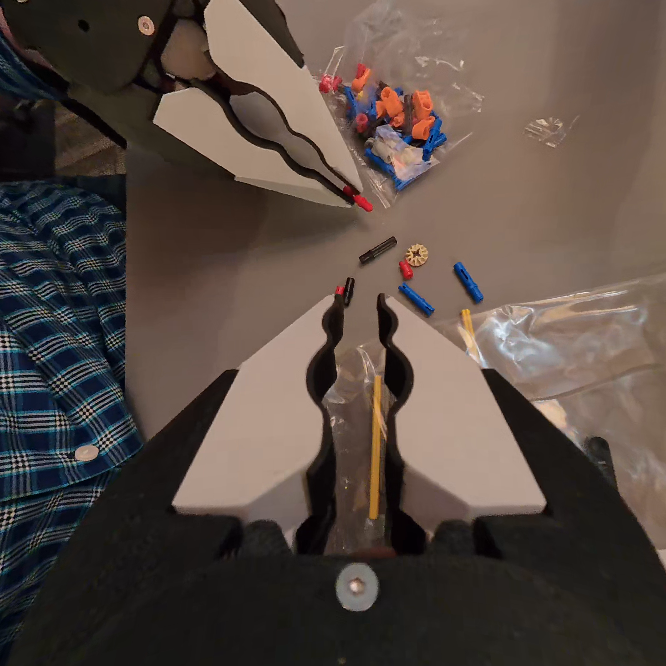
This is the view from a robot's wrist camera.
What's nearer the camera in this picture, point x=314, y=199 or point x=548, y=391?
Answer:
Point x=548, y=391
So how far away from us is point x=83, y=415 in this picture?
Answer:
223 mm
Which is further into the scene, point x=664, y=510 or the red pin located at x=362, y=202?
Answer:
The red pin located at x=362, y=202
